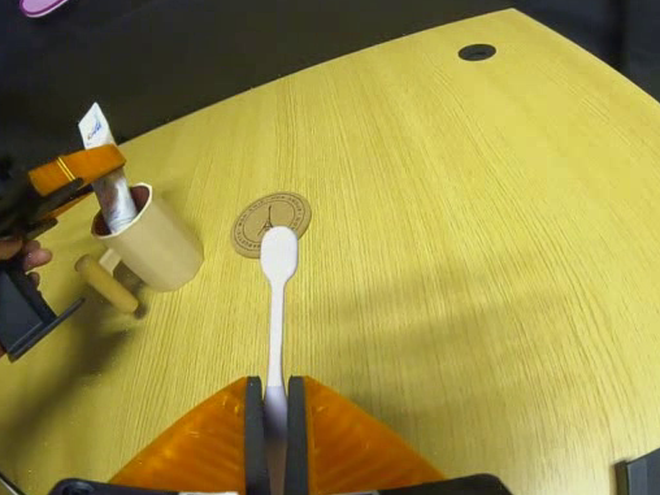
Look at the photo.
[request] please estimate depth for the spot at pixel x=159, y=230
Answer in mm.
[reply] Close to 360 mm.
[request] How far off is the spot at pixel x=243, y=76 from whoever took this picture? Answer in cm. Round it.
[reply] It's roughly 62 cm from the lens.
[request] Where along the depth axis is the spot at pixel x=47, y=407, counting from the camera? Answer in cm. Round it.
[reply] Roughly 35 cm.
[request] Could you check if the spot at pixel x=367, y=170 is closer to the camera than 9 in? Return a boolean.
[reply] false
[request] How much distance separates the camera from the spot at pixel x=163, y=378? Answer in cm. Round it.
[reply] Somewhere near 33 cm.
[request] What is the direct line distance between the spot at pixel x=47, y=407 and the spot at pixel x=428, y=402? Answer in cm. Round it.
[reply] Looks like 38 cm.
